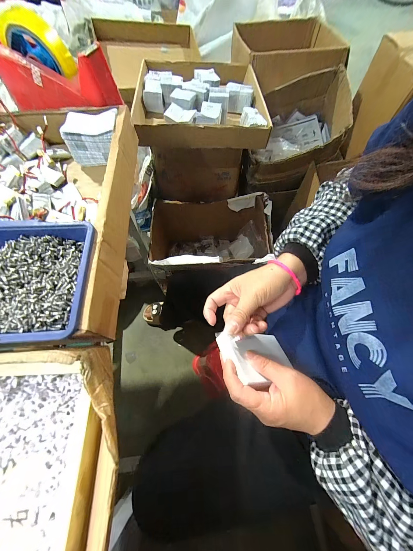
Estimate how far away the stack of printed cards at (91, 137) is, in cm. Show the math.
Endpoints: (88, 113), (88, 166)
Actual span: about 8.3 cm
Span in pixels = 166 - 113 = 53 px
Focal length: about 220 px
Distance from the camera = focal length * actual span / span in pixels = 220 * 8.3 / 53 = 34.5 cm
